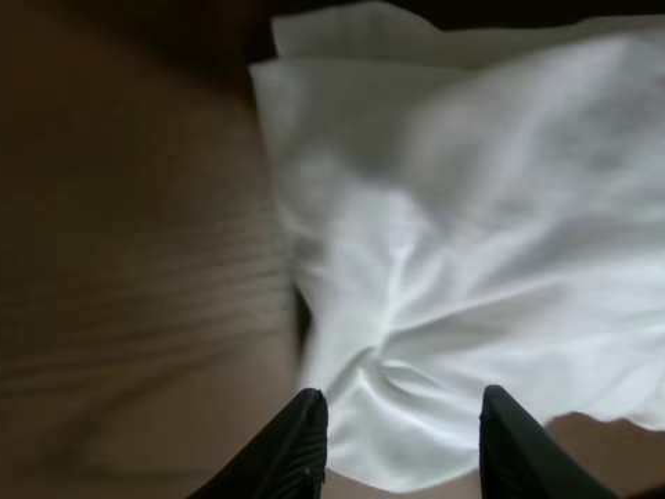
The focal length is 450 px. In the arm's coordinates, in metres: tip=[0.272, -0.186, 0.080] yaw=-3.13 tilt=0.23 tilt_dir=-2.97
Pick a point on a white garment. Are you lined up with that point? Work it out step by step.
White garment: at (553, 186)
Going straight down, the gripper lands at: (342, 253)
Error right in the picture ≈ 0.081 m
Error up in the picture ≈ 0.022 m
Picture right, in the arm's axes = (cos(yaw), sin(yaw)) = (cos(-3.13), sin(-3.13)) = (-1.000, -0.012)
Picture up, in the arm's axes = (-sin(yaw), cos(yaw)) = (0.012, -1.000)
Move = error right · picture right + error up · picture up = 0.081 · (-1.000, -0.012) + 0.022 · (0.012, -1.000) = (-0.081, -0.023) m
Target = tip + move = (0.272, -0.186) + (-0.081, -0.023) = (0.191, -0.209) m
Length of the move = √((-0.081)² + (-0.023)²) = 0.084 m
Lined up (within 0.02 m)? 0.084 ≥ 0.02, so no
